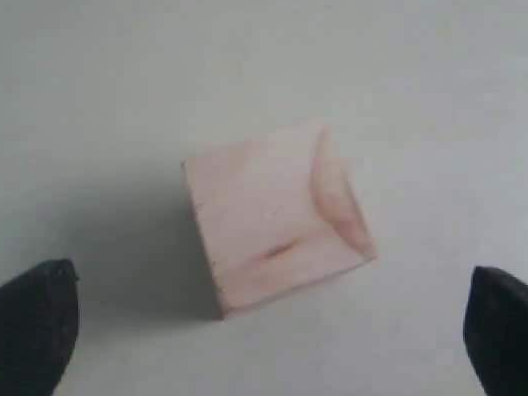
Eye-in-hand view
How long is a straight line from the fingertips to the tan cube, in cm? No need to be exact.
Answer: about 7 cm
